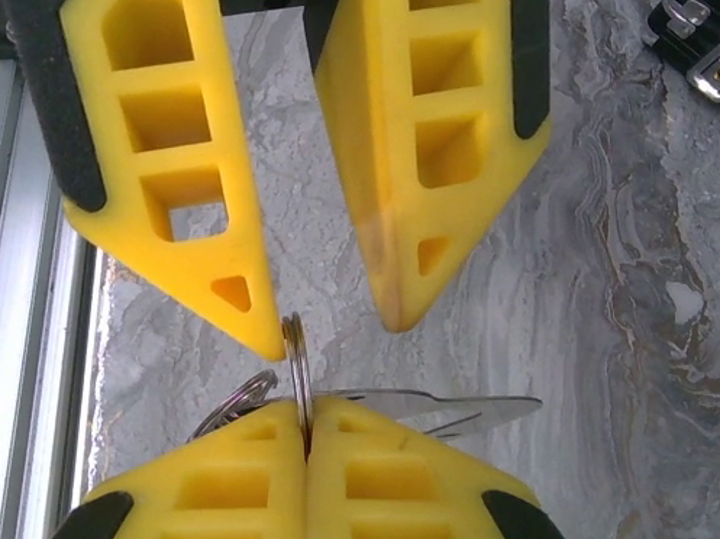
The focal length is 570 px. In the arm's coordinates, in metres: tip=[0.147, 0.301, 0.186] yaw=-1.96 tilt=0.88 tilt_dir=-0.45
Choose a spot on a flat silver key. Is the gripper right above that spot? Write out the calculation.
Flat silver key: pixel (474, 412)
Spot straight below the gripper: (279, 459)
Error right in the picture ≈ 0.089 m
Error up in the picture ≈ 0.019 m
Picture right, in the arm's axes = (cos(yaw), sin(yaw)) = (cos(-1.96), sin(-1.96)) = (-0.379, -0.925)
Picture up, in the arm's axes = (-sin(yaw), cos(yaw)) = (0.925, -0.379)
Move = error right × picture right + error up × picture up = 0.089 × (-0.379, -0.925) + 0.019 × (0.925, -0.379) = (-0.016, -0.090) m
Target = tip + move = (0.147, 0.301) + (-0.016, -0.090) = (0.131, 0.211) m
Length of the move = √((-0.016)² + (-0.090)²) = 0.091 m
Lined up (within 0.02 m)? 0.091 ≥ 0.02, so no
